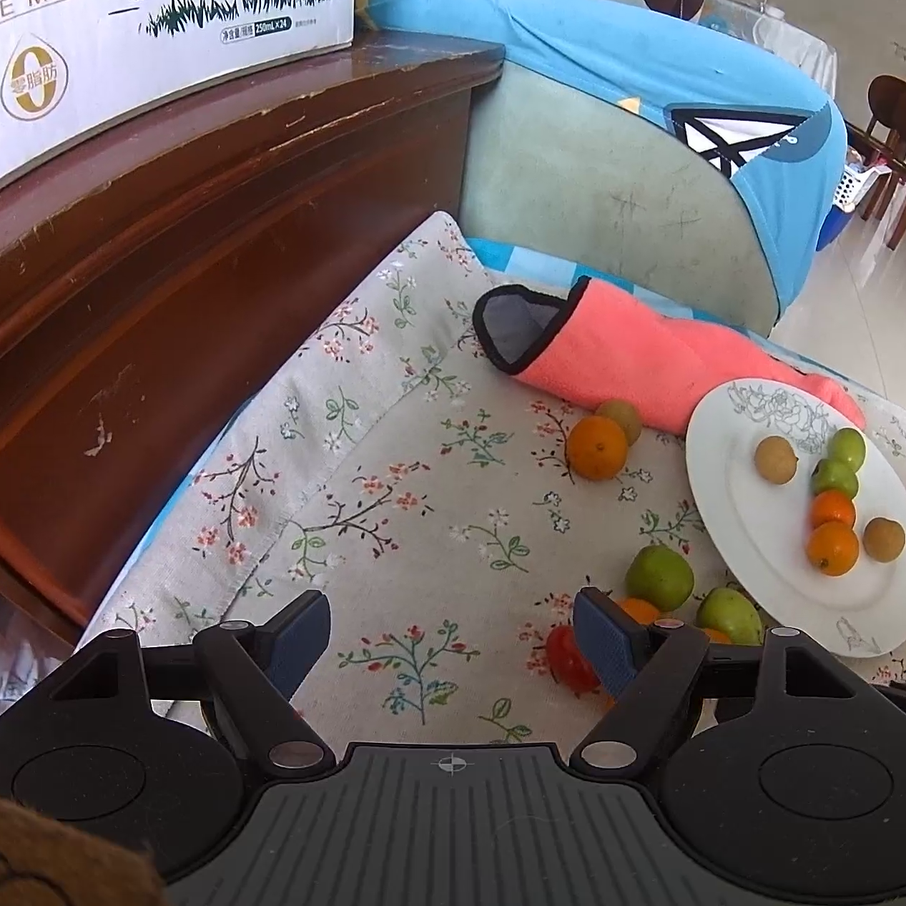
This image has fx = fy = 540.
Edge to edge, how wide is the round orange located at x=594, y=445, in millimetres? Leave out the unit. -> 34
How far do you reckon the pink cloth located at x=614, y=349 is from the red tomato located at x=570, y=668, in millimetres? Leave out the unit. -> 198
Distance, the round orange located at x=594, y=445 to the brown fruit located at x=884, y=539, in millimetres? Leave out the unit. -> 199
